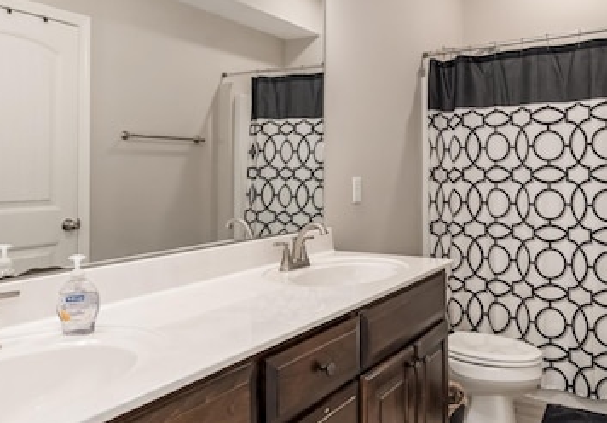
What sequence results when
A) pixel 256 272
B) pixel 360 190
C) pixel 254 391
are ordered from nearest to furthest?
pixel 254 391, pixel 256 272, pixel 360 190

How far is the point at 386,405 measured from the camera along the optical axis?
1553 millimetres

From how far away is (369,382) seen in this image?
1.47 metres

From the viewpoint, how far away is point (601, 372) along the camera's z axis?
260cm

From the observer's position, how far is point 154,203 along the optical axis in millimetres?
1549

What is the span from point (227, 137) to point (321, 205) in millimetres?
546

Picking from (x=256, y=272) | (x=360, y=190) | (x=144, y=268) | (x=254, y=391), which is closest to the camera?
(x=254, y=391)

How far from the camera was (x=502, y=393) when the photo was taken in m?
2.33

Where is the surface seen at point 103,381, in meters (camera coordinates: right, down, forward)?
(-0.36, 0.30, 1.03)

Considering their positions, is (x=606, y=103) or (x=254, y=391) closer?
(x=254, y=391)

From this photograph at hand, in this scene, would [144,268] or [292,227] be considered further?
[292,227]

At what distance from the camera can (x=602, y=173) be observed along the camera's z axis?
2485mm

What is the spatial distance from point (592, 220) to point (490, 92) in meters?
0.79

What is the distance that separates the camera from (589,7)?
3.07 m

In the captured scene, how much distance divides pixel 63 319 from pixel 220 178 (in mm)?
759

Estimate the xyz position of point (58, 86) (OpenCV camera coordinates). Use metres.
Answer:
(-0.58, -0.30, 1.28)

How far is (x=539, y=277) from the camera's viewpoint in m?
2.69

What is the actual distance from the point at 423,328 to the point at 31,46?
138 cm

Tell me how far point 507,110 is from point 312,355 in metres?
1.96

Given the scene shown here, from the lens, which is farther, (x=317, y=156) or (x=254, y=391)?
(x=317, y=156)

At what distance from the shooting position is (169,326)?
1.19 meters

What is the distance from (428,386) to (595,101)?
61.8 inches

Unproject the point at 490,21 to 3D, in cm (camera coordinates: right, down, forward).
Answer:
(120, -122, 340)
